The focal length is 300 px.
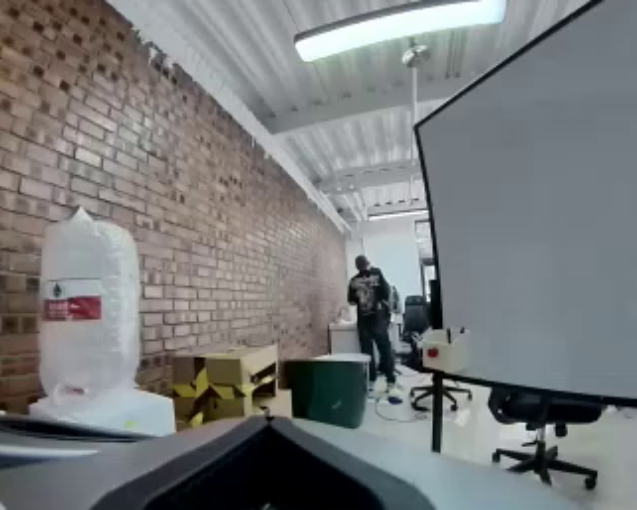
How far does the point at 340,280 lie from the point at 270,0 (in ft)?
13.549

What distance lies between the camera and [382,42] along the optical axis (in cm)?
206.1

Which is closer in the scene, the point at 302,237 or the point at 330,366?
the point at 330,366

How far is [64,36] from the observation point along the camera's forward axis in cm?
76.7

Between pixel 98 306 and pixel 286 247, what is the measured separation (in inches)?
88.16

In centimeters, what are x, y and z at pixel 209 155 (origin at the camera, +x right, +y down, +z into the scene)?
(-65.5, -61.8, 171.6)

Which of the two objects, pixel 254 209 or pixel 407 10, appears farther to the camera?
pixel 254 209

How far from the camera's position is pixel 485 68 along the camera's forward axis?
231.9 centimetres

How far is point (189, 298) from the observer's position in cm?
141.6

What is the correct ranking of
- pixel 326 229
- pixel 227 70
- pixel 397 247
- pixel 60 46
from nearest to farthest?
pixel 60 46, pixel 227 70, pixel 326 229, pixel 397 247

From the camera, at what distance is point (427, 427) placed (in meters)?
2.345

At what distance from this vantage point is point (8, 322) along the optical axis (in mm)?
579

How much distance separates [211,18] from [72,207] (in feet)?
5.461

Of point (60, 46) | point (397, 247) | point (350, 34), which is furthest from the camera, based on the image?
point (397, 247)

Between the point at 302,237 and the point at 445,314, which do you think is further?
the point at 302,237

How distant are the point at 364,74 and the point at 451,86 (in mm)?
795

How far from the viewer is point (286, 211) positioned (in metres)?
2.926

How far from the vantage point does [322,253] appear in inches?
159.82

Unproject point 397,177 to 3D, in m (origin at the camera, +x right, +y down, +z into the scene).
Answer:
(1.097, -1.061, 4.068)

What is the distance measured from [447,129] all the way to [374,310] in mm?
3098

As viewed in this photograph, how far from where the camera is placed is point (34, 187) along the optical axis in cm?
69.9

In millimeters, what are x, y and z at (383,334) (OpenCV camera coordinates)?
(871, 1029, 3842)

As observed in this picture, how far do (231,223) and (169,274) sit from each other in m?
0.689
